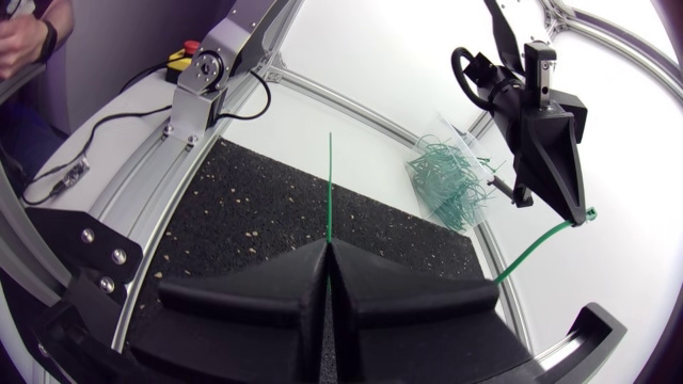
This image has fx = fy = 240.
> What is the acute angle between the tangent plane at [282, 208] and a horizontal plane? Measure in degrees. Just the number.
1
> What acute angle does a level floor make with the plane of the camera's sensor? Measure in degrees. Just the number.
55
